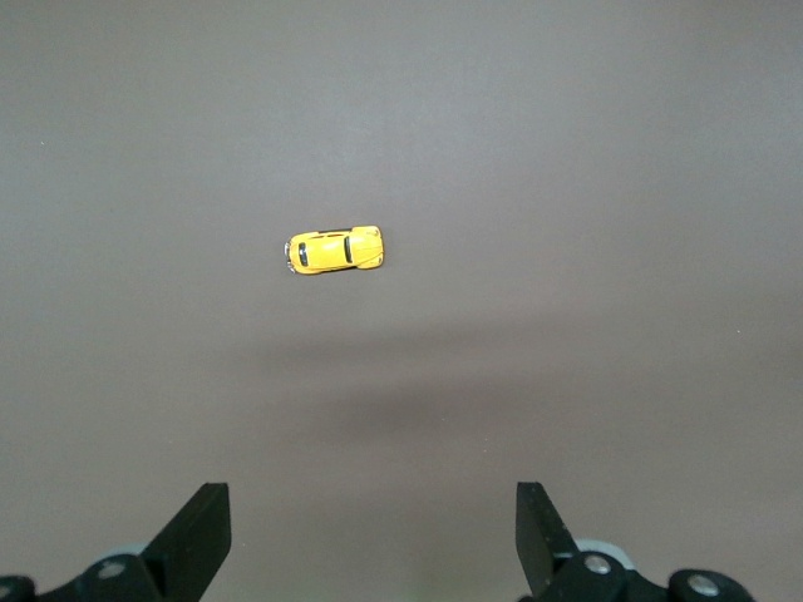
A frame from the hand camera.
From the camera, how far is the car?
1: 21.0 inches
2: 11.8 inches
Answer: 1: 21.0 inches
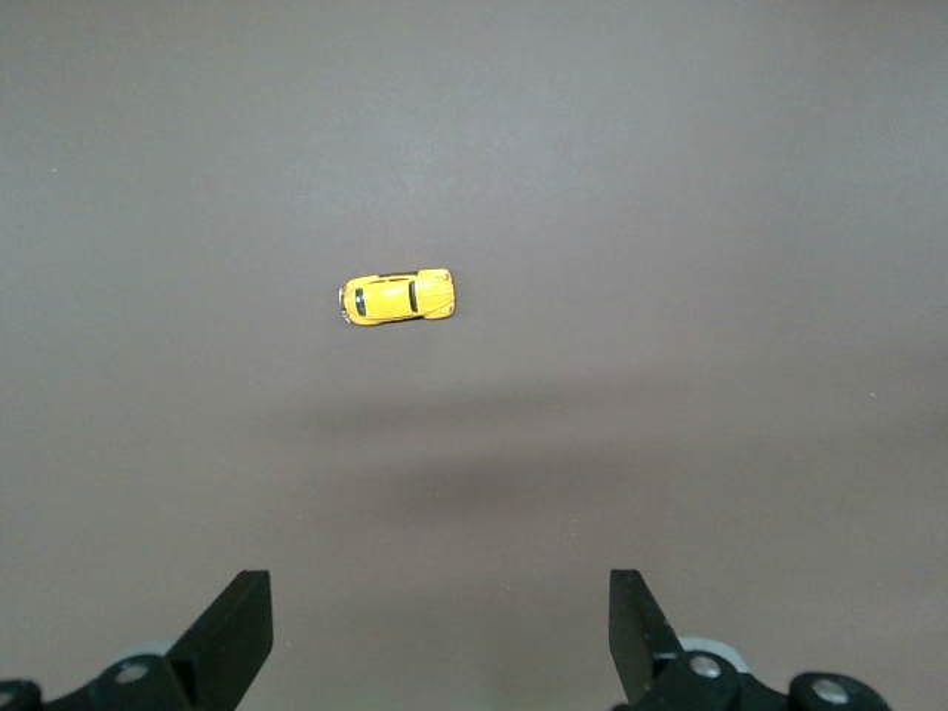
From the camera, how far is the car?
1: 78.7 inches
2: 32.6 inches
3: 50.7 inches
4: 21.0 inches
Answer: 4: 21.0 inches
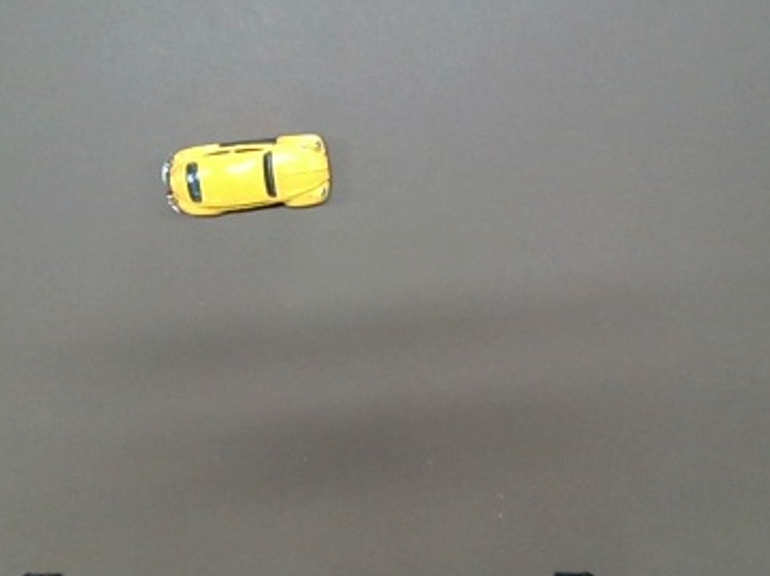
From the camera, how far is the car?
1: 40.7 inches
2: 79.2 inches
3: 21.0 inches
4: 153.8 inches
Answer: 3: 21.0 inches
